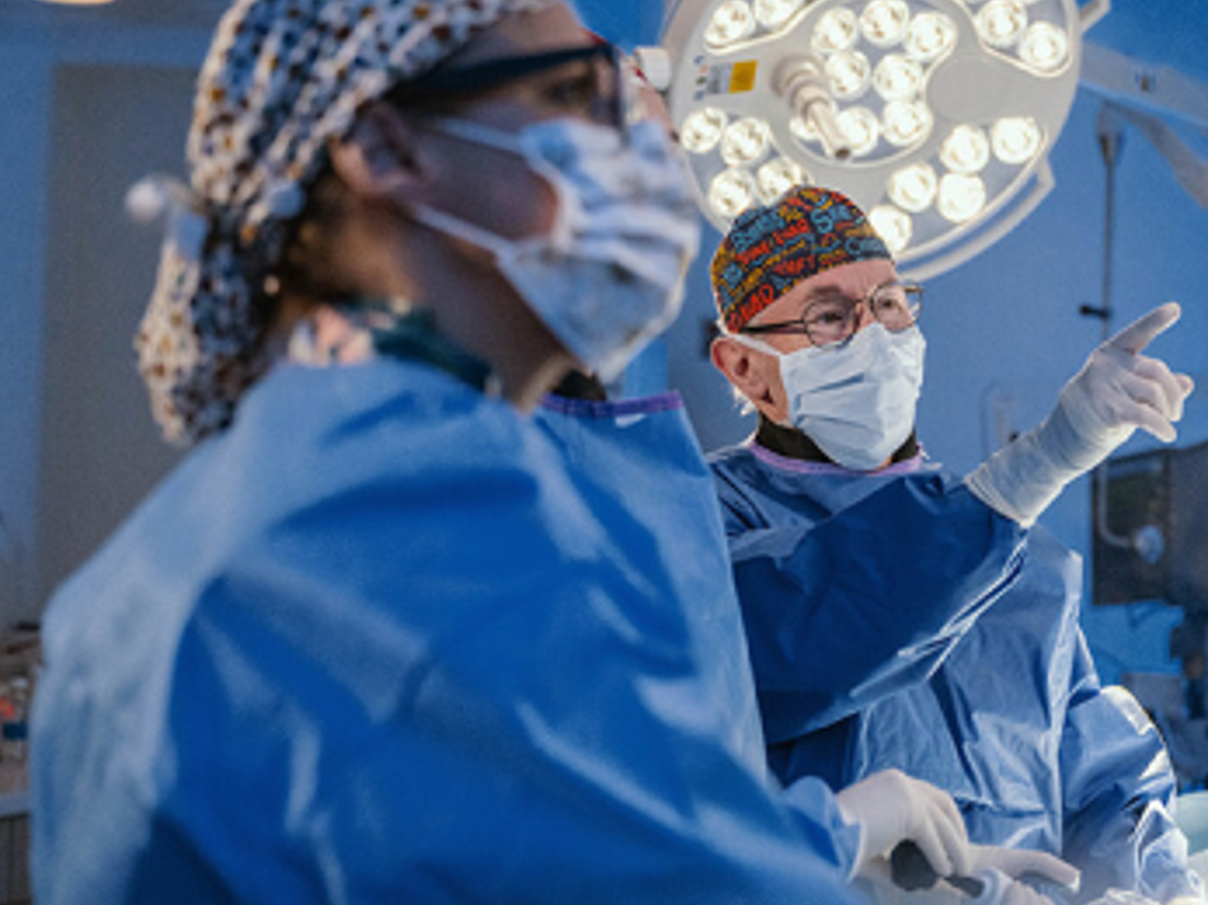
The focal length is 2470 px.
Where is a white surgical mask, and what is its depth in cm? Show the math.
Location: (593, 234)
Edges: (534, 127), (649, 342)
Size in pixels = sqrt((649 - 534)^2 + (342 - 127)^2) = 244 px
Actual size ≈ 13.0 cm
Distance = focal length * actual size / size in pixels = 2470 * 13.0 / 244 = 131.6 cm
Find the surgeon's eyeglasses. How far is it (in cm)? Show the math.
Location: (572, 88)
Edges: (391, 92), (635, 81)
Size in pixels = sqrt((635 - 391)^2 + (92 - 81)^2) = 244 px
Actual size ≈ 13.1 cm
Distance = focal length * actual size / size in pixels = 2470 * 13.1 / 244 = 132.6 cm
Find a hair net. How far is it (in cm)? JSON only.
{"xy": [283, 134], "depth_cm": 127.1}
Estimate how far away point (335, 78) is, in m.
1.262
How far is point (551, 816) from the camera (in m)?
1.269
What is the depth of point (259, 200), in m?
1.279
